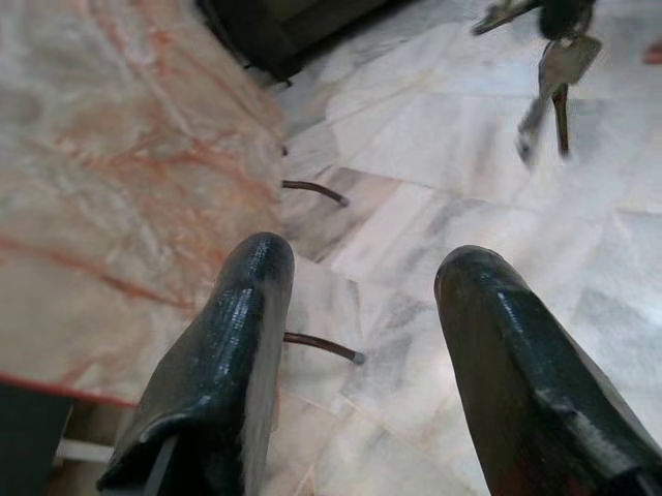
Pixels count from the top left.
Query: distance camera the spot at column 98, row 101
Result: 628 millimetres.
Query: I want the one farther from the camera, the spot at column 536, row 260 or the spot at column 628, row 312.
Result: The spot at column 536, row 260.
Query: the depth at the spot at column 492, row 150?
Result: 1042 millimetres.
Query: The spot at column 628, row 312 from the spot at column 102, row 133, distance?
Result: 896 millimetres.
